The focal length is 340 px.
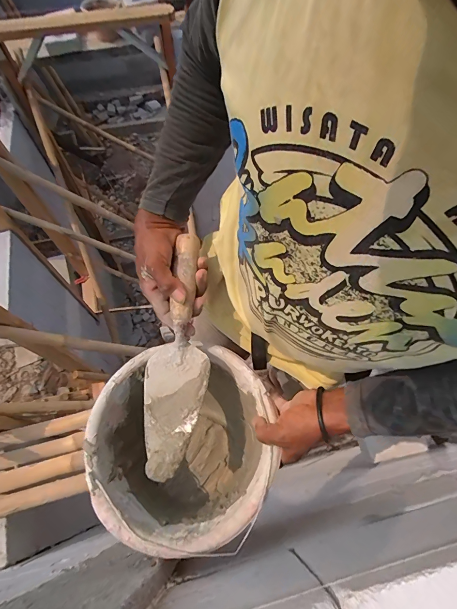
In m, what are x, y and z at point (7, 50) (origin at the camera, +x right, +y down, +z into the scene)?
(-1.376, -1.588, 2.099)

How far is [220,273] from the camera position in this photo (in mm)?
499

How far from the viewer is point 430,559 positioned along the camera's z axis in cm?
25.9

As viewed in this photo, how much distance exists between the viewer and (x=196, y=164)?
43.2 cm

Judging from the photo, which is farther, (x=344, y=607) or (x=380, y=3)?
(x=344, y=607)

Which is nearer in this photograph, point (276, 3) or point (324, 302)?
point (276, 3)

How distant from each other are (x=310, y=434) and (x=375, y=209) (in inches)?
11.23

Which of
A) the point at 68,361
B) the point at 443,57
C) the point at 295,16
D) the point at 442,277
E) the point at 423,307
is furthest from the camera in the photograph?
the point at 68,361

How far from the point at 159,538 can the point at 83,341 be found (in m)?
1.601

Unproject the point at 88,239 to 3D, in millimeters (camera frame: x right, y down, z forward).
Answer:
(-907, -421, 2177)

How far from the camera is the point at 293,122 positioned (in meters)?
0.186

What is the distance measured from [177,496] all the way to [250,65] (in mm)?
580

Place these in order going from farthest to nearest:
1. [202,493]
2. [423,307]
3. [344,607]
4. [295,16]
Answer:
1. [202,493]
2. [344,607]
3. [423,307]
4. [295,16]

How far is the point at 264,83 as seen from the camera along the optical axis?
0.188 metres

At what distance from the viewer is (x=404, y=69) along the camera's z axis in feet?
0.463

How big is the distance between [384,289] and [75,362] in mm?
2389

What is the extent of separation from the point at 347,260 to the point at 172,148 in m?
0.295

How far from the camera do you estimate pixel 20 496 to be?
1122mm

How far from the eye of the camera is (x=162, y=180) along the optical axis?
1.410ft

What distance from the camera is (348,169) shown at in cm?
18.2

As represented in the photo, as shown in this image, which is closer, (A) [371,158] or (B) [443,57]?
(B) [443,57]

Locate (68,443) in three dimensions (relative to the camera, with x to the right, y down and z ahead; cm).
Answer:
(-58.4, 50.5, 122.4)

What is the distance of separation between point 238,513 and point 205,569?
0.096m
